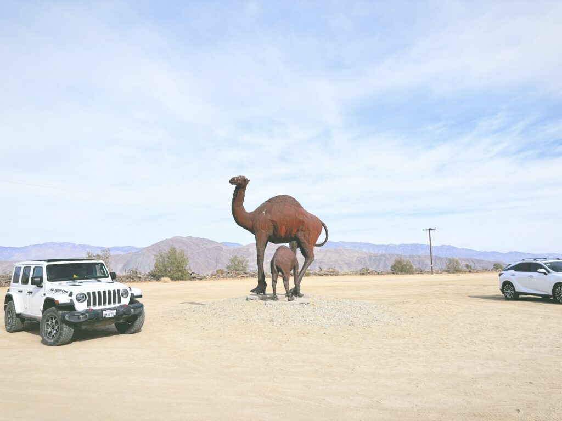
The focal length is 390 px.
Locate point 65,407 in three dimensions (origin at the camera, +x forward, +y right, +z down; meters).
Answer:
(5.64, -3.10, 2.84)

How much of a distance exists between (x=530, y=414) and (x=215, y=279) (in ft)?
116

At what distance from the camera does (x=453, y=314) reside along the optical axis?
13453 millimetres

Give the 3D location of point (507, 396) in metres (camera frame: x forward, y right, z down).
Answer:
(5.93, 3.43, 2.81)

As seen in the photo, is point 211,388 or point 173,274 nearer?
point 211,388

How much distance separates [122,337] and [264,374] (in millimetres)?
5445

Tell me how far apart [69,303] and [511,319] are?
42.7 ft

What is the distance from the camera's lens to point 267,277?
1592 inches

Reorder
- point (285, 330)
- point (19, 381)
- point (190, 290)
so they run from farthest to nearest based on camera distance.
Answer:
1. point (190, 290)
2. point (285, 330)
3. point (19, 381)

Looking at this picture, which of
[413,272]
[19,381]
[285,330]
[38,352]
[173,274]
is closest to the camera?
[19,381]

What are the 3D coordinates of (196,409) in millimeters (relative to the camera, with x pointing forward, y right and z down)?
(5484, -1178, 2789)

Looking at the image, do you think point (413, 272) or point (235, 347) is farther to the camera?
point (413, 272)

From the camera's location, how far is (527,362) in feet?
25.7

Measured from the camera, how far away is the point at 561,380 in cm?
663

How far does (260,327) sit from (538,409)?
7.28 metres

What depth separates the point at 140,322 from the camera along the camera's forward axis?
1120cm

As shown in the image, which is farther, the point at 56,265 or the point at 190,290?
the point at 190,290

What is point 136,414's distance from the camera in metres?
5.36

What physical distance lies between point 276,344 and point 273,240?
5.52 metres

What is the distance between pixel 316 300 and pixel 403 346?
5354 mm

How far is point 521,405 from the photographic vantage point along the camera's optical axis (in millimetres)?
5555

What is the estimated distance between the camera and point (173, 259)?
41312mm

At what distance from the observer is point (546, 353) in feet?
27.8
